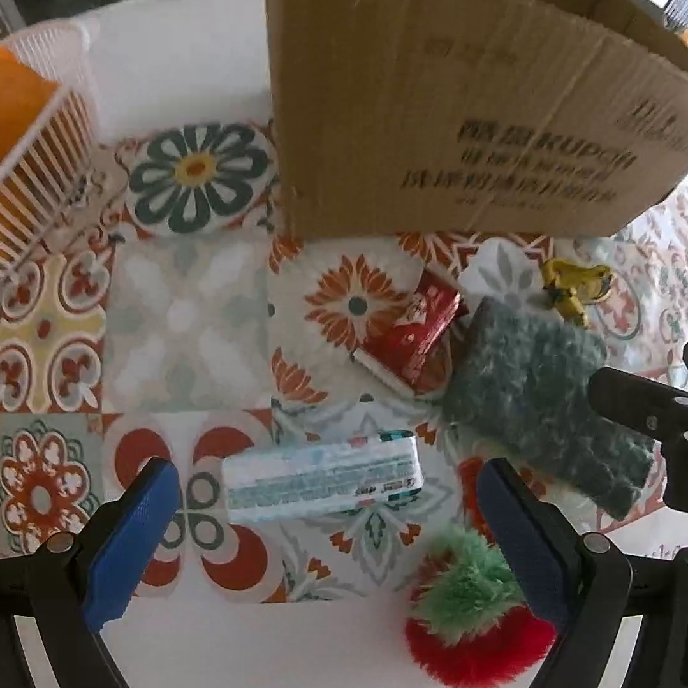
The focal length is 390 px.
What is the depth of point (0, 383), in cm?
18.1
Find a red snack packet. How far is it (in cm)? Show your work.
Pixel: (397, 354)
Opposite edges: (379, 379), (452, 287)
Size in the image = √((452 − 379)² + (379 − 287)²) = 117 px
True size ≈ 5.9 cm
Depth = focal length × true size ÷ size in the image = 390 × 5.9 ÷ 117 = 19.7 cm
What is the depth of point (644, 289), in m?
0.223
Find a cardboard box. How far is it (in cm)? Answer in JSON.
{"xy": [461, 78], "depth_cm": 9.8}
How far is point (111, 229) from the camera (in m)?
0.208
